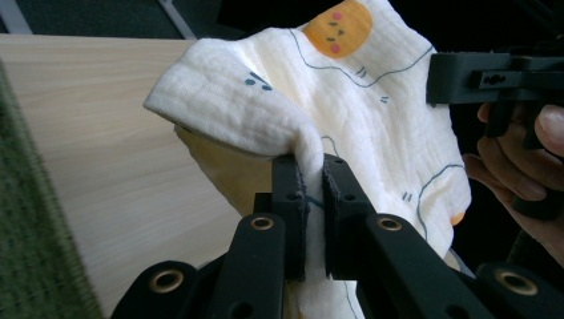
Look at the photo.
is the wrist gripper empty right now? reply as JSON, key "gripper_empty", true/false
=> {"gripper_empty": false}
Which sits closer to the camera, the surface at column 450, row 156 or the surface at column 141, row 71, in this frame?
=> surface at column 450, row 156
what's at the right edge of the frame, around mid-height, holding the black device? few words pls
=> A person's hand
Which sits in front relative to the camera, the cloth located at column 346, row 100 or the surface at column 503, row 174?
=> cloth located at column 346, row 100
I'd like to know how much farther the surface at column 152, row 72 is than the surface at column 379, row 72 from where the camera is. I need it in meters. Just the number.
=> 0.290
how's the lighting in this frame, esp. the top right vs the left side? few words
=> Dark top right, brighter left
